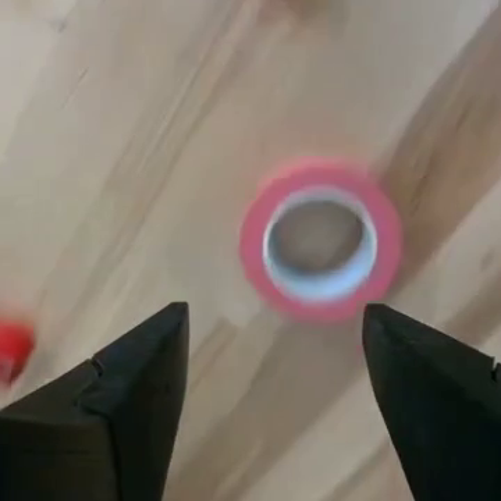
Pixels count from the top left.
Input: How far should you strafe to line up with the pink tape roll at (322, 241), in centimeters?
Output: right by 2.6
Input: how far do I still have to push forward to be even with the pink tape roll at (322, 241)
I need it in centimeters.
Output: 8.8
